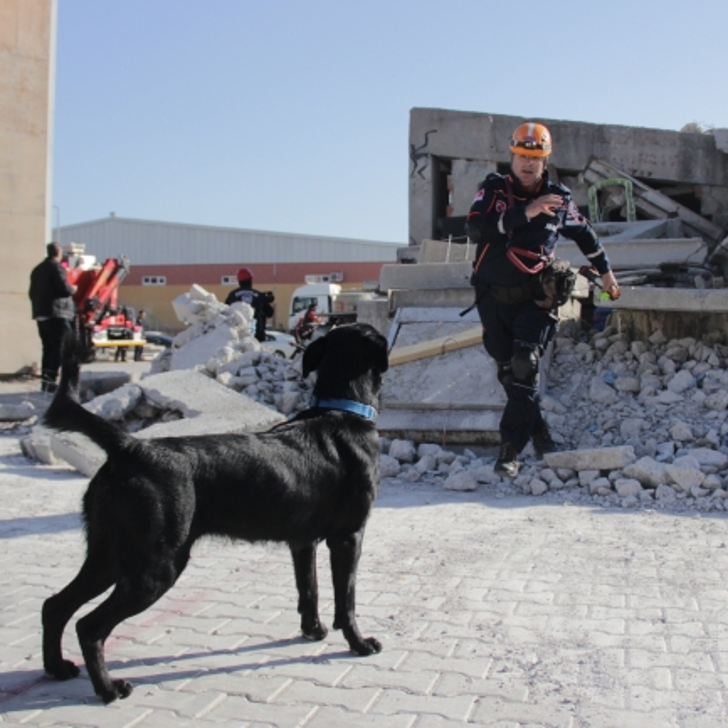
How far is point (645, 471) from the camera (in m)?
5.570
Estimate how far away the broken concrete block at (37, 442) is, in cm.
643.8
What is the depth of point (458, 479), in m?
5.824
